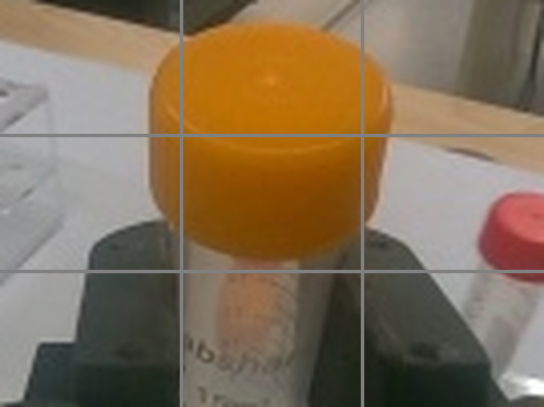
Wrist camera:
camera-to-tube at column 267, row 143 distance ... 2.8 inches
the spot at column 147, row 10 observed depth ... 67.4 inches
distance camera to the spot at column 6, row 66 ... 21.6 inches
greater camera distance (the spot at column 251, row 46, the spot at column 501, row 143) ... the spot at column 501, row 143
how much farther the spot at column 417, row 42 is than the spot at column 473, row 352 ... 86.7 inches
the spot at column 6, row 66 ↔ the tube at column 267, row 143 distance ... 20.2 inches
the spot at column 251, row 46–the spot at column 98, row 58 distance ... 21.5 inches
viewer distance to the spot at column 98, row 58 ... 23.9 inches
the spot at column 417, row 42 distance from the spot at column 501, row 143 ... 70.4 inches
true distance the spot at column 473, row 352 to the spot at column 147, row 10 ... 66.8 inches
